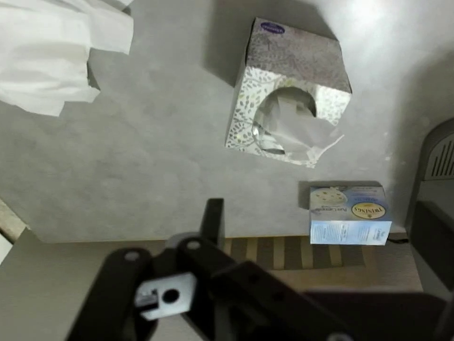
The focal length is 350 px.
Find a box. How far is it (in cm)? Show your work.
Position in the image: (351, 220)
Edges: (310, 215), (389, 215)
Size in the image = 389 - 310 = 79 px
Real size ≈ 12.6 cm
Depth = focal length * real size / size in the image = 350 * 12.6 / 79 = 55.8 cm
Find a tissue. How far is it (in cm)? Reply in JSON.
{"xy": [292, 134], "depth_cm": 32.7}
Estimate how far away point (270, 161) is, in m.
0.59
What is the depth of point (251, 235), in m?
0.75
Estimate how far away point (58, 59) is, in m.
0.43
